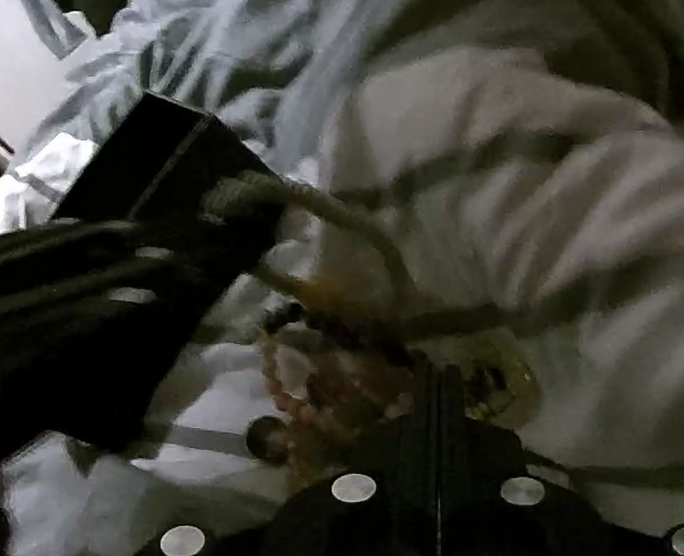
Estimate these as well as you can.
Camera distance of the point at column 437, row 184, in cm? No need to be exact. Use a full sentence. The point at column 437, row 184 appears at a camera distance of 17 centimetres.
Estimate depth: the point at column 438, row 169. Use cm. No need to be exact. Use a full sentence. The z-distance from the camera to the point at column 438, row 169 is 16 centimetres.
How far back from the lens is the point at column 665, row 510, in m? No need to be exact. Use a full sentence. The distance between the lens and the point at column 665, row 510 is 0.11 metres.
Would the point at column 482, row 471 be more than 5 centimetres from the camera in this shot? Yes.
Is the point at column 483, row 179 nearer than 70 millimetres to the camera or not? No.
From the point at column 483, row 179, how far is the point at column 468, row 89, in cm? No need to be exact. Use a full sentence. In the real scene, the point at column 483, row 179 and the point at column 468, row 89 are separated by 3 centimetres, point to point.
